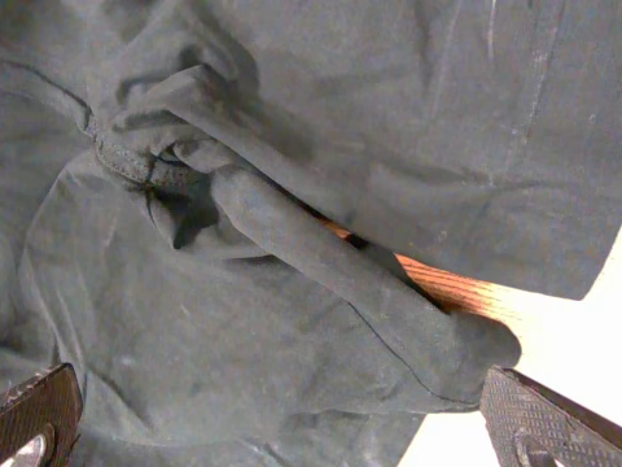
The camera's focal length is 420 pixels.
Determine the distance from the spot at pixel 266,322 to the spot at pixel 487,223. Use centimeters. That's roughly 12.8 cm.
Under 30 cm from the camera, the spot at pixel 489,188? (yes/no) Yes.
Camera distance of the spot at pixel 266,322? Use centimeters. Close to 24.0 cm.
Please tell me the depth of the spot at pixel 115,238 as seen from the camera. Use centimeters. Approximately 27.6 cm.
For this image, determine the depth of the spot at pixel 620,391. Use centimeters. 18.9 cm from the camera.
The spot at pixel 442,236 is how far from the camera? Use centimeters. Looks like 21.0 cm.
